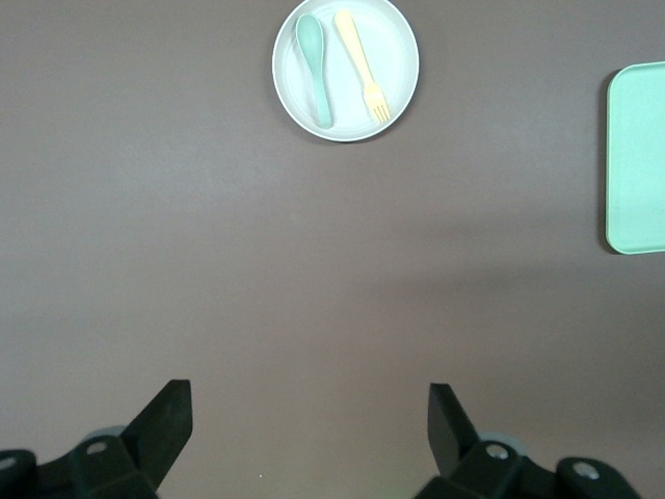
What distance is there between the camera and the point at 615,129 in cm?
56.4

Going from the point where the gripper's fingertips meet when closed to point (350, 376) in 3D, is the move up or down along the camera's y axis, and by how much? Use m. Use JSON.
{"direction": "down", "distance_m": 0.131}

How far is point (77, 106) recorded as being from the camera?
57.8 cm

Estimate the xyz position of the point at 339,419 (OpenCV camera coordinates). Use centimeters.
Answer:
(0.6, 26.5, 64.4)

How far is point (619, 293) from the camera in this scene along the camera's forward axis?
1.985 feet

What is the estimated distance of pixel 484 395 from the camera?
632mm

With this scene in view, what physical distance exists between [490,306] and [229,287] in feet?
1.313

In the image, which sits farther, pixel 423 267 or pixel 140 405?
pixel 140 405

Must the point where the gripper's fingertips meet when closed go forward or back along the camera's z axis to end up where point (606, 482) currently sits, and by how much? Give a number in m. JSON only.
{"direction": "back", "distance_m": 0.071}

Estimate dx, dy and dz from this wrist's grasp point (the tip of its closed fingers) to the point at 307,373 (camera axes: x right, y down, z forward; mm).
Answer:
(-35, 126, 469)

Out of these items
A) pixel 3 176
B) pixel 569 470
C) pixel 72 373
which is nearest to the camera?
pixel 569 470

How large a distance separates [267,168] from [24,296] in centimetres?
43.3

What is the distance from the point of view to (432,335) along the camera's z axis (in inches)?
24.41

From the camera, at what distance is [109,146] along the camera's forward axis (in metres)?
0.586

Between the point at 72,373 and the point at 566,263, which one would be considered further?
the point at 72,373

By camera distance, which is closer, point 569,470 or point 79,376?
point 569,470

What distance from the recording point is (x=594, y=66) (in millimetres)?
557

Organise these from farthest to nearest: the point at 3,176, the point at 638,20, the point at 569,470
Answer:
1. the point at 3,176
2. the point at 638,20
3. the point at 569,470

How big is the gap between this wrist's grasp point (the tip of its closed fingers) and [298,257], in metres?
0.448

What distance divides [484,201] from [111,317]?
1.958 feet

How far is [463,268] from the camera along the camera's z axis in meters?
0.604

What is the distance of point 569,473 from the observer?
97 millimetres

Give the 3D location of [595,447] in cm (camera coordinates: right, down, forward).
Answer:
(41.8, 31.1, 64.1)

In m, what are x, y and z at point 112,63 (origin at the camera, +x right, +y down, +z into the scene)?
(-0.318, -0.271, 0.569)

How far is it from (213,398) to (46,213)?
1.252ft

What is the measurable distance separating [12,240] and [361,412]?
0.600 m

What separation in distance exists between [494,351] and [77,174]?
68.5 centimetres
